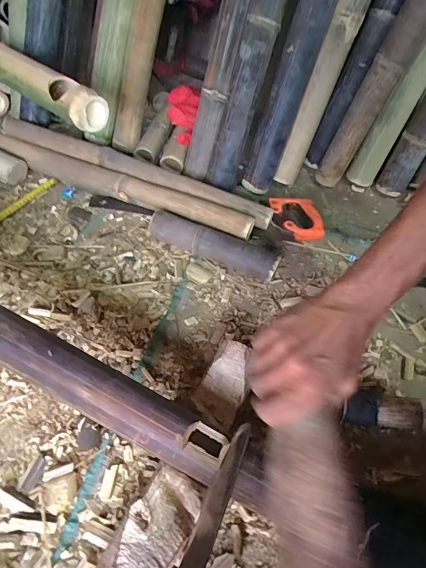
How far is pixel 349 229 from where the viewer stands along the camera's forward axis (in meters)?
0.794

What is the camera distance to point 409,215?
12.89 inches

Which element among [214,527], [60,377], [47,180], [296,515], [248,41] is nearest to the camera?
[296,515]

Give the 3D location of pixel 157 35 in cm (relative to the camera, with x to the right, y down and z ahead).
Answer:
(-11.7, -52.3, 76.5)

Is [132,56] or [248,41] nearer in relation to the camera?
[248,41]

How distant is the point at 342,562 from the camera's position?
0.887 feet

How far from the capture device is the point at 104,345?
0.610 meters

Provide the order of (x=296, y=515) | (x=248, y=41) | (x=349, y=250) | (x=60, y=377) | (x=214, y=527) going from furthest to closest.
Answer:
1. (x=349, y=250)
2. (x=248, y=41)
3. (x=60, y=377)
4. (x=214, y=527)
5. (x=296, y=515)

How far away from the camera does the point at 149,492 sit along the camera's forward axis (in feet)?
1.437

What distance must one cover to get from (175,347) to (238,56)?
55.5 cm

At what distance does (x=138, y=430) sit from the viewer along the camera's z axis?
431 mm

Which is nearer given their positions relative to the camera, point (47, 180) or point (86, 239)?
point (86, 239)

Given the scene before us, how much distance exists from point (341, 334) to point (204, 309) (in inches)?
14.08

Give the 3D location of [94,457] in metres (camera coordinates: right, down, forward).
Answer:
(-0.164, 0.239, 0.501)

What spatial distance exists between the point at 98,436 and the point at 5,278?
350 millimetres

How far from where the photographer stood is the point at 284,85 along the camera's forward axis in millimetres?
721

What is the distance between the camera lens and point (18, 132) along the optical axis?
811 millimetres

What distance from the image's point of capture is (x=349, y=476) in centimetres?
30.9

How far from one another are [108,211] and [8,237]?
0.204 metres

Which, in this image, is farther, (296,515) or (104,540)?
(104,540)

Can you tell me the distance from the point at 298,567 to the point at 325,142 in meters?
0.852

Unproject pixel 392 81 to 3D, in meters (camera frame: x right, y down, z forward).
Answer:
(0.353, -0.399, 0.718)

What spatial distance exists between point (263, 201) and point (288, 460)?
2.080ft
